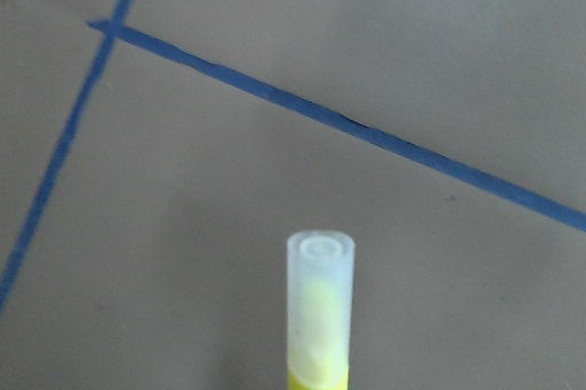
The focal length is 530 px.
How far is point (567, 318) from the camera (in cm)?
30.9
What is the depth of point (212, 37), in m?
0.35
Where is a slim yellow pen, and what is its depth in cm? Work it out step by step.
Position in the image: (318, 254)
Edges: (287, 333), (349, 333)
Size in the image = 349 - 287 = 62 px
Actual size ~ 1.6 cm
Distance = focal length * actual size / size in the image = 530 * 1.6 / 62 = 13.7 cm
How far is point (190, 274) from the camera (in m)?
0.34
